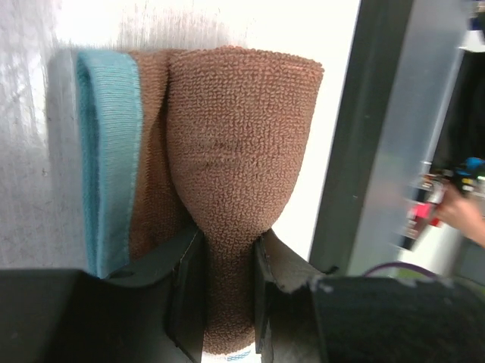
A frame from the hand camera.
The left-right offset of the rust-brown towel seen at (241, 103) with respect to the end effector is 0.2 inches right.
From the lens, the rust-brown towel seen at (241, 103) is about 3.7 inches away.
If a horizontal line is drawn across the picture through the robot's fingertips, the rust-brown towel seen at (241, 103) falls above it.
